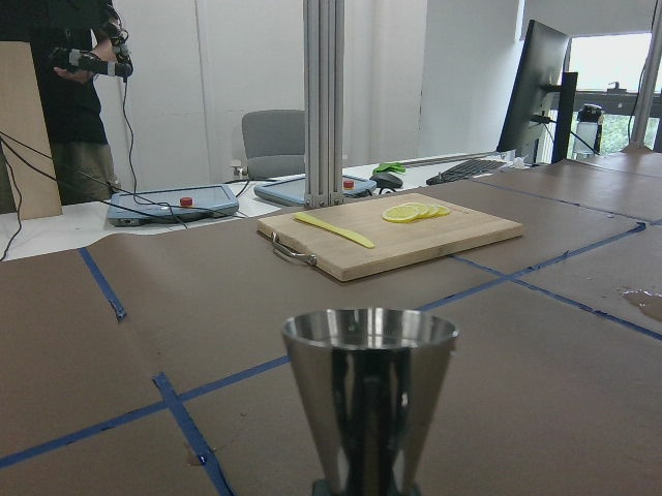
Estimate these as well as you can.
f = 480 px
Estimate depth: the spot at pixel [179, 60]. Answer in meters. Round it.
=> Relative to the camera, the spot at pixel [179, 60] sits at a depth of 2.47 meters.
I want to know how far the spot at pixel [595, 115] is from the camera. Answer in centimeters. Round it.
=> Along the camera's viewing axis, the spot at pixel [595, 115] is 149 centimeters out.
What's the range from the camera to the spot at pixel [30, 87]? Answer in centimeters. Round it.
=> The depth of the spot at pixel [30, 87] is 108 centimeters.
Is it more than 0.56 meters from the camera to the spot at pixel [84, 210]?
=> yep
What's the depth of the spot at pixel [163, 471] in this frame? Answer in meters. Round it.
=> Looking through the camera, the spot at pixel [163, 471] is about 0.30 meters away.
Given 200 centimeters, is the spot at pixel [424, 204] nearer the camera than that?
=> yep
